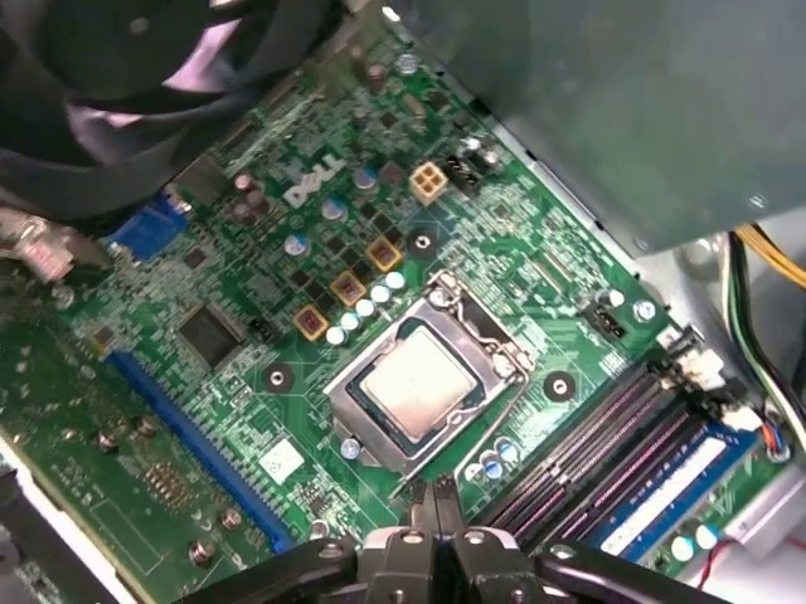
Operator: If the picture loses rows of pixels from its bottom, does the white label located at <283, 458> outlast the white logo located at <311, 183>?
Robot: no
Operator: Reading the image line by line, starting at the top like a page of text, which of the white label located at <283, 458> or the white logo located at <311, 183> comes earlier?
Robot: the white logo
